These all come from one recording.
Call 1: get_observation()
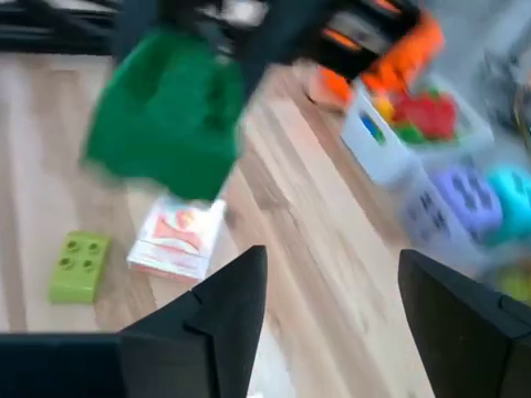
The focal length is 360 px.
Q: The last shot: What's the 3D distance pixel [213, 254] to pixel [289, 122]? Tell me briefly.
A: roughly 0.25 m
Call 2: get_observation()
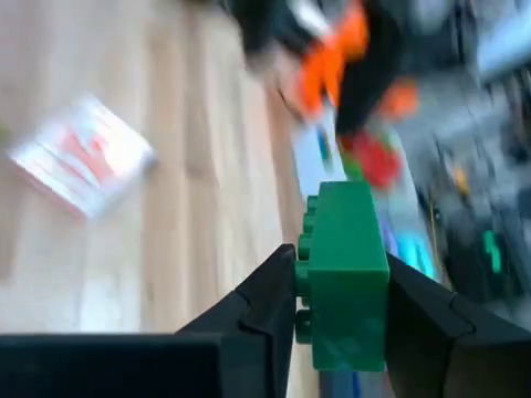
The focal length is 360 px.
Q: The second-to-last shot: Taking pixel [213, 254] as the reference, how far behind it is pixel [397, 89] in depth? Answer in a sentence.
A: Depth difference is 0.19 m.
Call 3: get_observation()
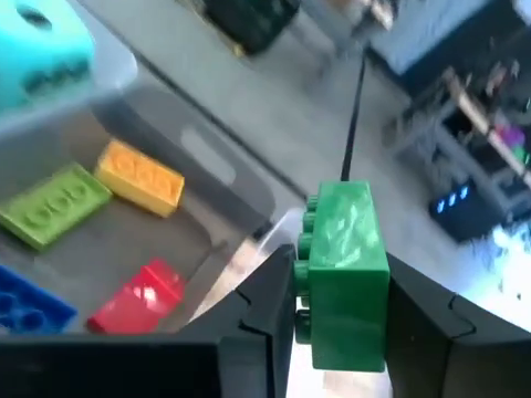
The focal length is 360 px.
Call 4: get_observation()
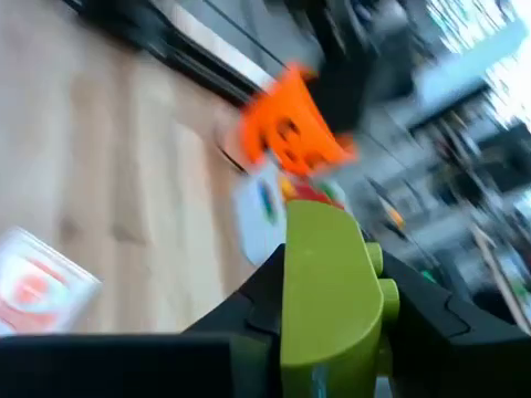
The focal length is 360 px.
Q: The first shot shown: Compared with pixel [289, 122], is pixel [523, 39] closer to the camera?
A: no
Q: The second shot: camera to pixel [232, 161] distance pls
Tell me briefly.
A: Depth: 0.44 m.
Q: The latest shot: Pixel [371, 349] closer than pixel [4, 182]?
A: yes
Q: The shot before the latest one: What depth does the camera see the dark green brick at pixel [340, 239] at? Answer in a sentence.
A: That's 0.10 m.
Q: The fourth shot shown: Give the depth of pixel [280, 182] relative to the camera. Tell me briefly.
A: About 0.51 m from the camera.
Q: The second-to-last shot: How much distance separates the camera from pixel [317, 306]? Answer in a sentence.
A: Pixel [317, 306] sits about 0.09 m away.
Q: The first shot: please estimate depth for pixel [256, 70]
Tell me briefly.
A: Looks like 0.13 m.
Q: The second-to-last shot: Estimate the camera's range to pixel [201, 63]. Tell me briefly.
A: About 2.27 m from the camera.
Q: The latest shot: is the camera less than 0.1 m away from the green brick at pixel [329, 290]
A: yes
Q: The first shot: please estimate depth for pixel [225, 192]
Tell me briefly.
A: 0.41 m or so.
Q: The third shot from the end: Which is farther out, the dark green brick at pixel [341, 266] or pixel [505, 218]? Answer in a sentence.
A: Pixel [505, 218] is the more distant one.
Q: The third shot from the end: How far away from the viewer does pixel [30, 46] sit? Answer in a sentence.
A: The camera is 0.33 m from pixel [30, 46].
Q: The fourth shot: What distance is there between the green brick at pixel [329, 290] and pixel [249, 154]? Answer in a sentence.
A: It comes to 0.51 m.
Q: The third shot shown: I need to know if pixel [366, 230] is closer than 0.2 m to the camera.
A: yes
